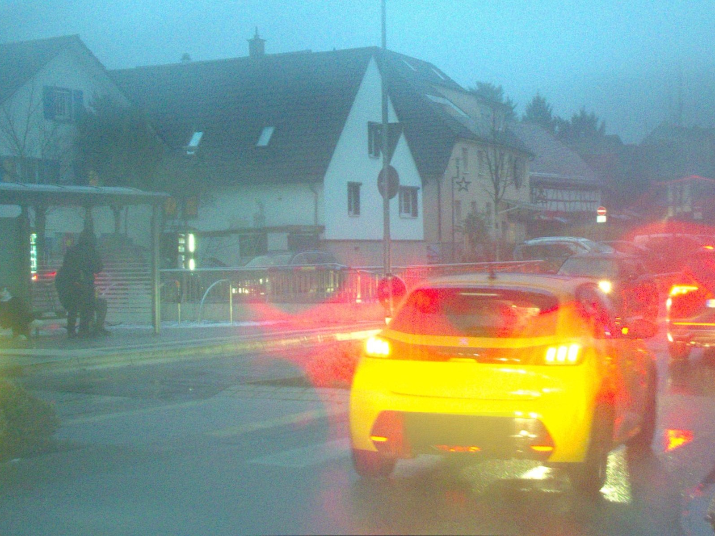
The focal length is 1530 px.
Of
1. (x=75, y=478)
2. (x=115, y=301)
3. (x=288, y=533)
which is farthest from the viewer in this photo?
(x=115, y=301)

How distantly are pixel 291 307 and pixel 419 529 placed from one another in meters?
20.4

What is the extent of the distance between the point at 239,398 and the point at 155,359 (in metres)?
4.99

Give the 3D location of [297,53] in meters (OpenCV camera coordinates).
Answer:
(-2.49, -8.79, 63.13)

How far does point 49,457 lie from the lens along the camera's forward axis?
36.6 ft

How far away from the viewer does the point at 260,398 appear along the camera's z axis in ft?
52.4

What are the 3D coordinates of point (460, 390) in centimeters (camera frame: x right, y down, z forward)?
(65, 77, 965)

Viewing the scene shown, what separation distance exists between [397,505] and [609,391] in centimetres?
153

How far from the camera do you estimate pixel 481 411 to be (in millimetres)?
9550

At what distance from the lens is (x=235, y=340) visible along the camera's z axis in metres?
22.7

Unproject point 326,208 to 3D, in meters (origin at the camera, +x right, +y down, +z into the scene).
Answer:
(-1.16, -2.25, 58.05)

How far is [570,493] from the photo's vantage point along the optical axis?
31.7ft

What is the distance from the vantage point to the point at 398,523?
9331 millimetres

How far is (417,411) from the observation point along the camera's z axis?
9.66 metres

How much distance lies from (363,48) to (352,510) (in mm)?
53176

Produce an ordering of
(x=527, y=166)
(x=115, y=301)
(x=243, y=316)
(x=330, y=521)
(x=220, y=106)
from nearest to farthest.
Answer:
(x=330, y=521), (x=115, y=301), (x=243, y=316), (x=527, y=166), (x=220, y=106)

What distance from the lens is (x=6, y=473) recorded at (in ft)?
33.4

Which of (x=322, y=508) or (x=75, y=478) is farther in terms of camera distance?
(x=75, y=478)

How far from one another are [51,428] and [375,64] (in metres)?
50.9

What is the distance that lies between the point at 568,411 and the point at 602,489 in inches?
21.3

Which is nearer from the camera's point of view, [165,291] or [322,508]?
[322,508]

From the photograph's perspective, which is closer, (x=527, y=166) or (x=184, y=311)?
(x=184, y=311)

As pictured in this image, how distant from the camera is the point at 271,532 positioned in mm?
8630
